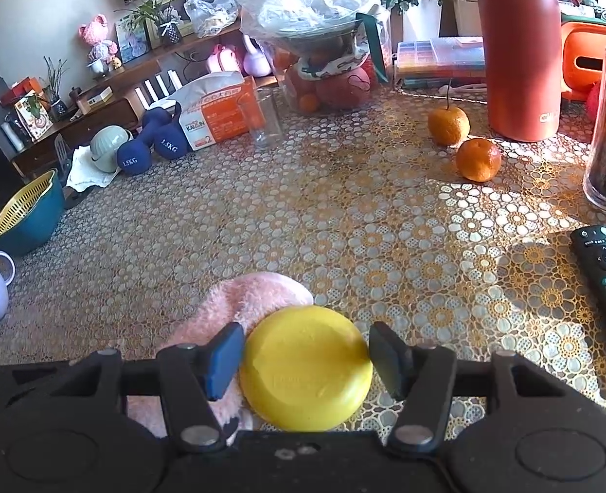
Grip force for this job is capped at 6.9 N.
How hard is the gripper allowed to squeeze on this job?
It may squeeze with at most 6.9 N.
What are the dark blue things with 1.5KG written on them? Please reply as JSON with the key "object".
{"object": "dumbbells"}
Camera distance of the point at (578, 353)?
205mm
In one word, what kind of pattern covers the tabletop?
Floral
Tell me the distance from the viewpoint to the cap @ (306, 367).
135mm
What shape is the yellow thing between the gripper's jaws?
It is round, like a thick disc.
